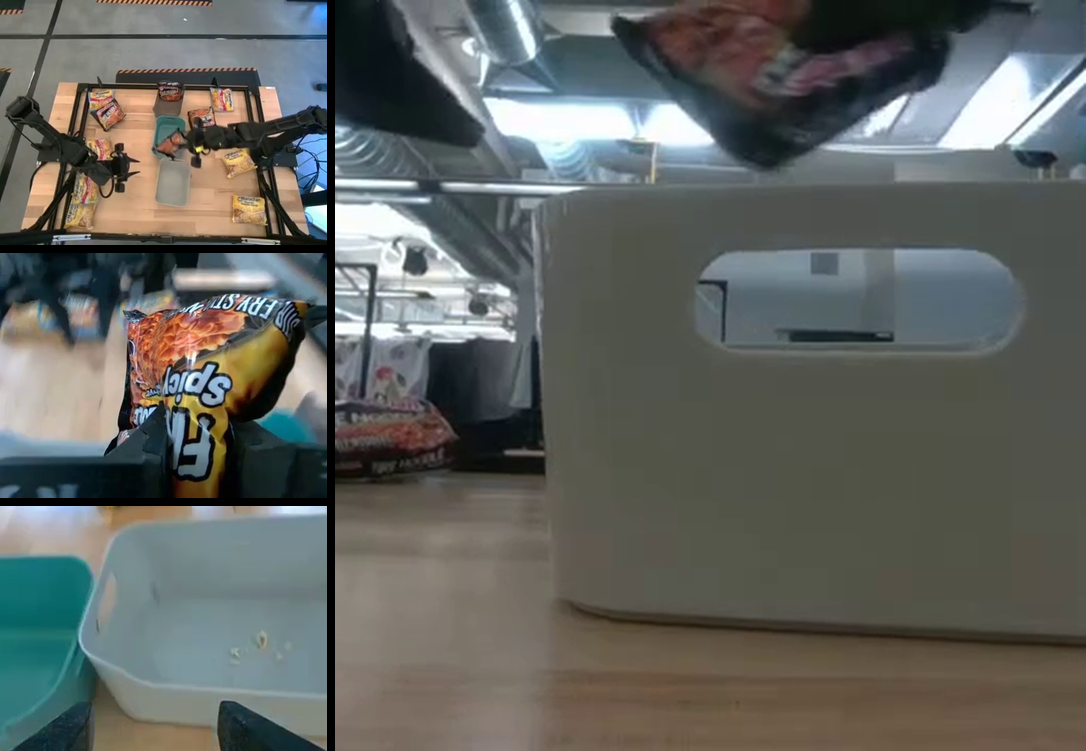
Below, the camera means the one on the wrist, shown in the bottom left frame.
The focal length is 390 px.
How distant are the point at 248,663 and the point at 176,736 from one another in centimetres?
8.1

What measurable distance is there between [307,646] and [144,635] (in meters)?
0.130

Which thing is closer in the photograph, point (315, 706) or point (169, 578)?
point (315, 706)

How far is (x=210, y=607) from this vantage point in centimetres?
35.5

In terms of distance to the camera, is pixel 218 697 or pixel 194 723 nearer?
pixel 218 697

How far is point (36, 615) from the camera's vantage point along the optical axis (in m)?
0.340

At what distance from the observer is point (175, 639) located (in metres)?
0.334

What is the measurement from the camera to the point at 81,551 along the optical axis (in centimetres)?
43.8

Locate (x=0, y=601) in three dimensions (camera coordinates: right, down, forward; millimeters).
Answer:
(-146, -24, 336)

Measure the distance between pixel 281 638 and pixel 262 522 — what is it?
92mm

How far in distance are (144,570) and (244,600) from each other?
9.3 centimetres

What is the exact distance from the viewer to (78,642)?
0.233 metres

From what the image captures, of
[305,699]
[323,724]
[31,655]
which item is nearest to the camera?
[305,699]

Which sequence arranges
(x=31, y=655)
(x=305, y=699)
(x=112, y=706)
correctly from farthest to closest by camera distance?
(x=31, y=655)
(x=112, y=706)
(x=305, y=699)

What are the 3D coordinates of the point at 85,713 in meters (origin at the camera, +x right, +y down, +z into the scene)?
(-0.019, 0.021, 0.093)

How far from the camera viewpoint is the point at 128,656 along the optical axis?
32.4 centimetres

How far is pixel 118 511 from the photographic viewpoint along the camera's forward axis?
482mm

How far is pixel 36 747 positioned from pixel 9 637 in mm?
311

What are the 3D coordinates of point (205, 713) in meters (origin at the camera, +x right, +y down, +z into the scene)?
(0.027, 0.055, 0.258)

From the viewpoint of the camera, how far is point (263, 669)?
0.306m

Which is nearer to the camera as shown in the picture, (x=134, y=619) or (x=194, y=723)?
(x=194, y=723)

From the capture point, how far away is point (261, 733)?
8.4 cm

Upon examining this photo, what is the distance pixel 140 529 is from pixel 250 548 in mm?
95
